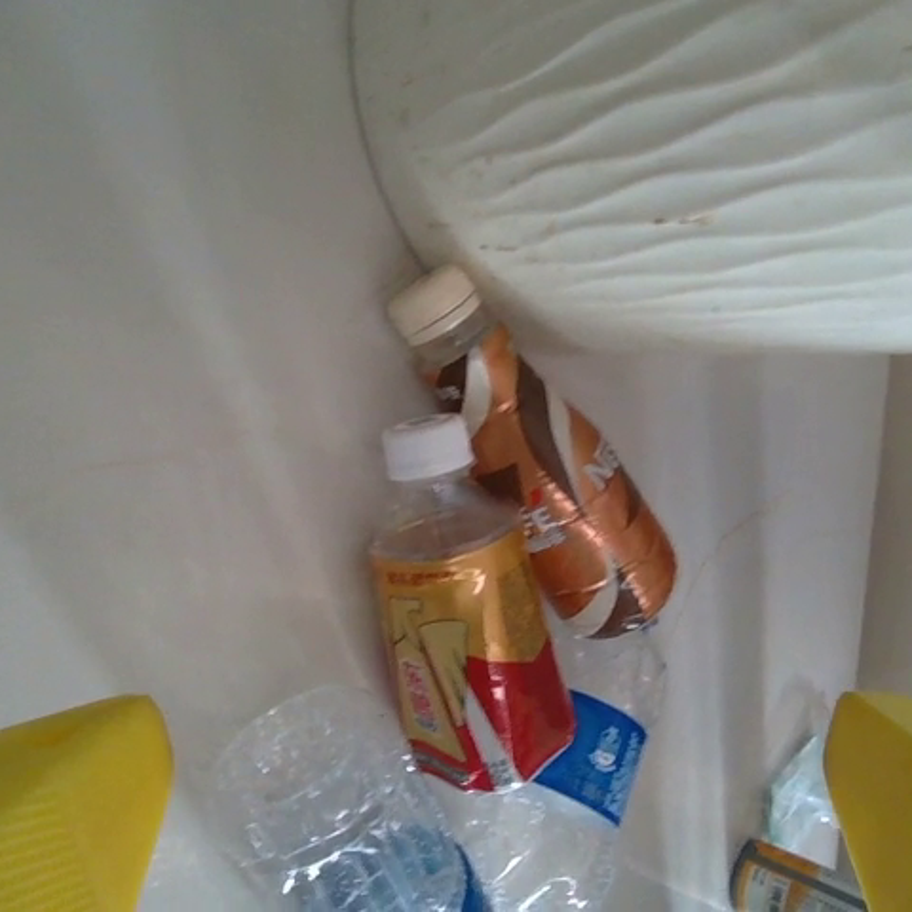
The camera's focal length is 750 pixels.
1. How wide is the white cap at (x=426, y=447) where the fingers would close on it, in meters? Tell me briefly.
Measured across, the white cap at (x=426, y=447) comes to 0.021 meters.
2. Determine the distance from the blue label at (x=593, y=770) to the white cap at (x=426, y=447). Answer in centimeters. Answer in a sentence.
The Euclidean distance from the blue label at (x=593, y=770) to the white cap at (x=426, y=447) measures 15.2 centimeters.
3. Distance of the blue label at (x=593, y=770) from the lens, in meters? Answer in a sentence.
In this image, the depth of the blue label at (x=593, y=770) is roughly 0.302 meters.
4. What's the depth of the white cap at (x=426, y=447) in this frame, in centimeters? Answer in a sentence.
The z-distance from the camera to the white cap at (x=426, y=447) is 25.8 centimeters.
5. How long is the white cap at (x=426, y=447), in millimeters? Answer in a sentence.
Physically, the white cap at (x=426, y=447) is about 30 millimeters in length.
